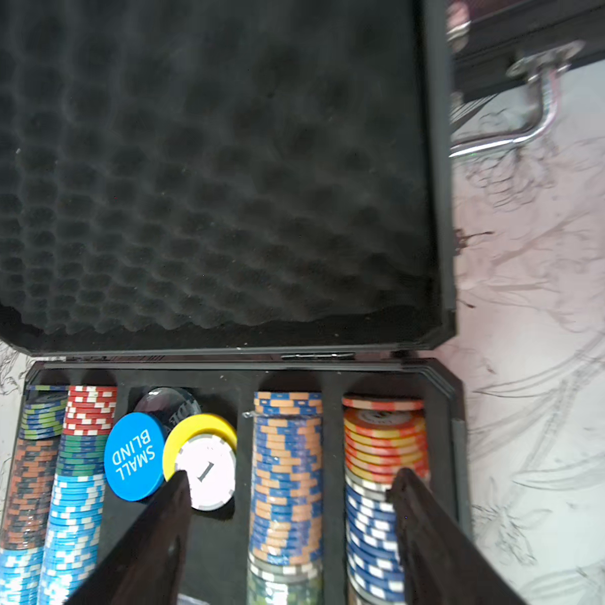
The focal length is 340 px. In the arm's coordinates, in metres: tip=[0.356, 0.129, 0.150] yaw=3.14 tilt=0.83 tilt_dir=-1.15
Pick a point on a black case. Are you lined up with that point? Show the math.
Black case: pixel (291, 347)
Going straight down, the gripper lands at: (356, 454)
Gap right in the picture ≈ -0.036 m
Gap up in the picture ≈ 0.049 m
Picture right, in the arm's axes = (cos(yaw), sin(yaw)) = (cos(3.14), sin(3.14)) = (-1.000, 0.002)
Picture up, in the arm's axes = (-sin(yaw), cos(yaw)) = (-0.002, -1.000)
Move = gap right × picture right + gap up × picture up = -0.036 × (-1.000, 0.002) + 0.049 × (-0.002, -1.000) = (0.036, -0.049) m
New position = tip + move = (0.356, 0.129) + (0.036, -0.049) = (0.392, 0.080) m
Distance to move = √(0.036² + (-0.049)²) = 0.061 m
Lined up (within 0.02 m)? 0.061 ≥ 0.02, so no
